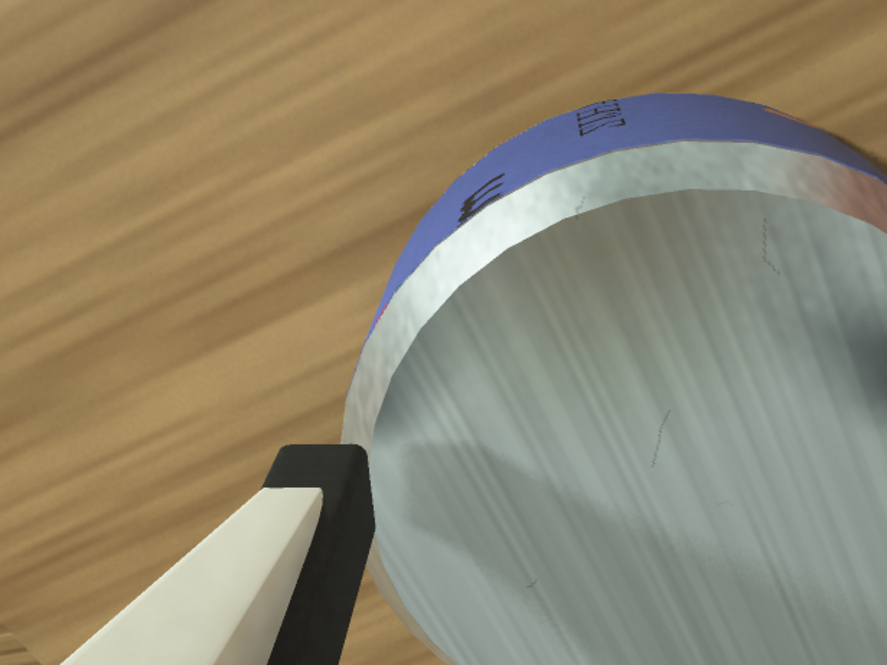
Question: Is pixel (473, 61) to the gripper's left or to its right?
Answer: Left

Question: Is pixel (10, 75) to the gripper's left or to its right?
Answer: Left

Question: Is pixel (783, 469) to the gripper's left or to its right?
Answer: Right

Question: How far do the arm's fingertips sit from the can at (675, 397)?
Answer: 1.2 centimeters

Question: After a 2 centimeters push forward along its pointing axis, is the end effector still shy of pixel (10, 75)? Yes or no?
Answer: Yes

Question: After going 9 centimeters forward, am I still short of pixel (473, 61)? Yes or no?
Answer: No

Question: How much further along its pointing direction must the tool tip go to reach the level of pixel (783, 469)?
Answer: 1.1 centimeters

